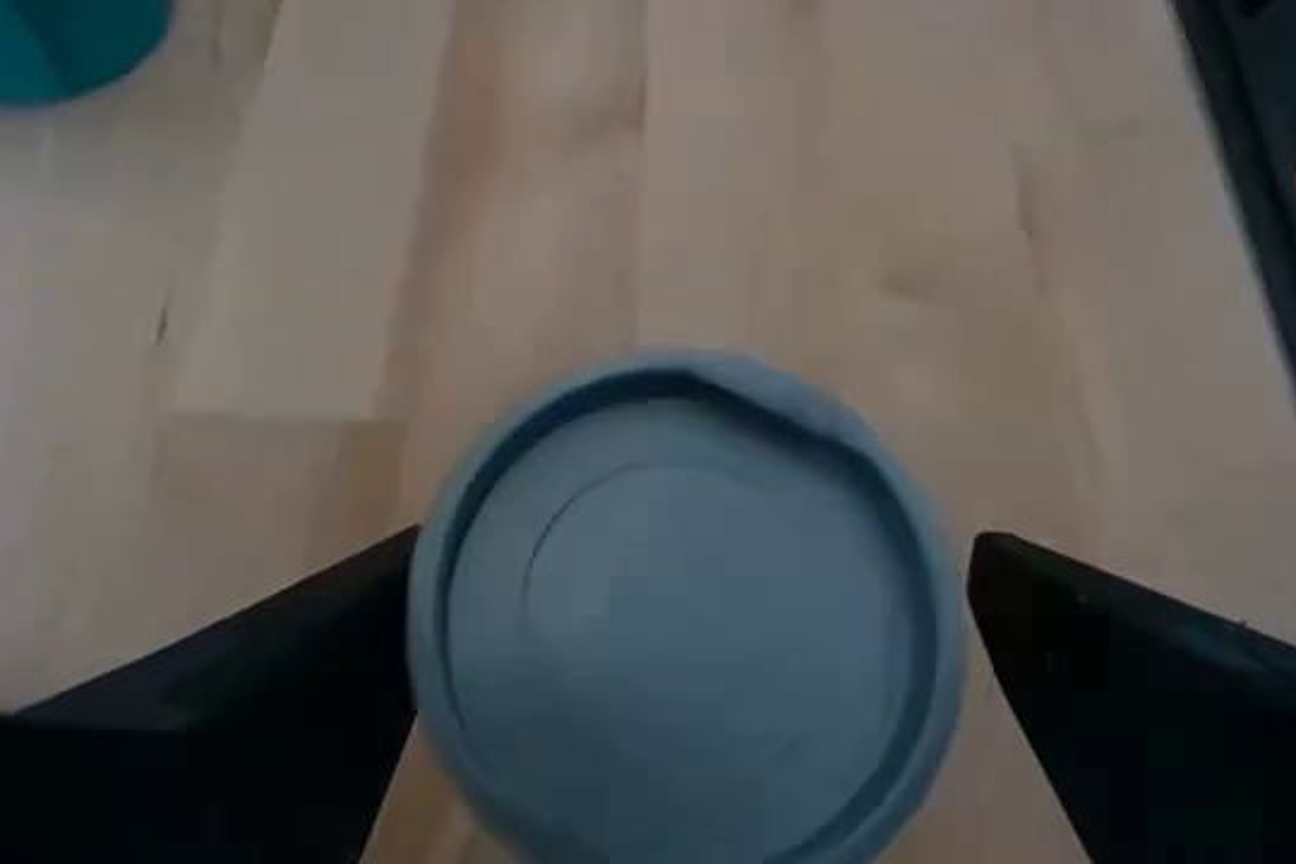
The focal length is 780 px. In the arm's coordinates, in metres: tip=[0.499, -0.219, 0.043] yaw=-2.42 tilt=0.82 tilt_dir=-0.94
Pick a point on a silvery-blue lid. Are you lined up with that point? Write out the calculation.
Silvery-blue lid: at (687, 613)
Where the gripper would land if lowered straight down: (725, 575)
Offset right in the picture ≈ -0.009 m
Offset up in the picture ≈ -0.010 m
Picture right, in the arm's axes = (cos(yaw), sin(yaw)) = (cos(-2.42), sin(-2.42)) = (-0.751, -0.661)
Picture up, in the arm's axes = (-sin(yaw), cos(yaw)) = (0.661, -0.751)
Move = offset right * picture right + offset up * picture up = -0.009 * (-0.751, -0.661) + (-0.010) * (0.661, -0.751) = (0.000, 0.013) m
Goal = tip + move = (0.499, -0.219) + (0.000, 0.013) = (0.499, -0.206) m
Distance to move = sqrt(0.000^2 + 0.013^2) = 0.013 m
Lined up (within 0.02 m)? 0.013 < 0.02, so yes
